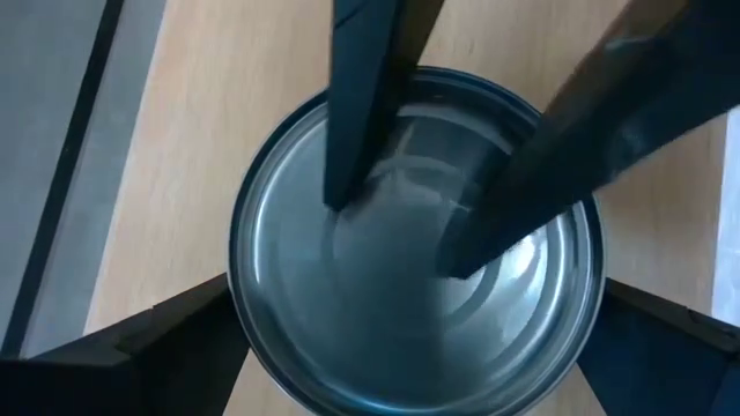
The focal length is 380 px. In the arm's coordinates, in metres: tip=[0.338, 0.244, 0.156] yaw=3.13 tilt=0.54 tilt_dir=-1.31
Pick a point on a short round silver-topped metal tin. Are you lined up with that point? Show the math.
Short round silver-topped metal tin: pixel (416, 243)
Where the gripper would land: (408, 276)
Error right in the picture: about 0.005 m
Error up in the picture: about 0.007 m
Picture right, in the arm's axes = (cos(yaw), sin(yaw)) = (cos(3.13), sin(3.13)) = (-1.000, 0.012)
Picture up, in the arm's axes = (-sin(yaw), cos(yaw)) = (-0.012, -1.000)
Move = error right * picture right + error up * picture up = 0.005 * (-1.000, 0.012) + 0.007 * (-0.012, -1.000) = (-0.005, -0.007) m
New position = tip + move = (0.338, 0.244) + (-0.005, -0.007) = (0.333, 0.237) m
Distance to move = sqrt((-0.005)^2 + (-0.007)^2) = 0.009 m
Lined up (within 0.02 m)? 0.009 < 0.02, so yes
